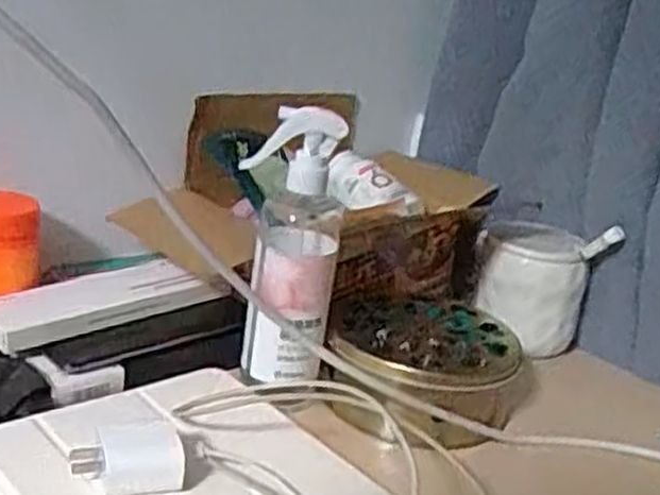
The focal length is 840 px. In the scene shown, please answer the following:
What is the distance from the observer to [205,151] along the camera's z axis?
26.31 inches

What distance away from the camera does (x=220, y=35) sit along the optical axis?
63.4 centimetres

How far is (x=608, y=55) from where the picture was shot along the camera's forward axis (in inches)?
26.82

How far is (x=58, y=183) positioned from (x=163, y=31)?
13.3cm

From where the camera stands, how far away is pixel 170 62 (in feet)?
2.161

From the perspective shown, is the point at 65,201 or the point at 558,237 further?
the point at 558,237

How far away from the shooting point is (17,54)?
43.5cm

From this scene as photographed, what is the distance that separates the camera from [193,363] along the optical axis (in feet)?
1.924

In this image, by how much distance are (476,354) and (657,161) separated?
21.3 centimetres

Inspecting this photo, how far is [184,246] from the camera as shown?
688 mm

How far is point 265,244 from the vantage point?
21.57 inches

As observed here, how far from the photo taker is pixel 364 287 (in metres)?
0.663

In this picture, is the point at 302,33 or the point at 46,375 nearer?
the point at 46,375

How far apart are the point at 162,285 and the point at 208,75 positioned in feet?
0.604

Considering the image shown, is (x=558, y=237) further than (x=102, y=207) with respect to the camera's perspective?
Yes

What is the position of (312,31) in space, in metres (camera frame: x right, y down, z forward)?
(-0.014, -0.176, 0.685)

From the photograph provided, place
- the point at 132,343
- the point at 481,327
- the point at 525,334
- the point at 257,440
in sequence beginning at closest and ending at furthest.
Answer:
the point at 257,440
the point at 132,343
the point at 481,327
the point at 525,334

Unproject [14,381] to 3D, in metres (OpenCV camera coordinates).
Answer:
(-0.196, 0.084, 0.517)

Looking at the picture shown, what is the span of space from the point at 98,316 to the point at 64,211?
9.9 centimetres

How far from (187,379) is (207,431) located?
66 millimetres

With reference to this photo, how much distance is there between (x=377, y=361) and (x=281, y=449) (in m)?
0.089

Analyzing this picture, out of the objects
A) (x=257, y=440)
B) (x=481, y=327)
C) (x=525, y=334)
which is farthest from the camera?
(x=525, y=334)

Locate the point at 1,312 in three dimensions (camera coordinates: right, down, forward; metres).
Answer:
(-0.215, 0.043, 0.544)
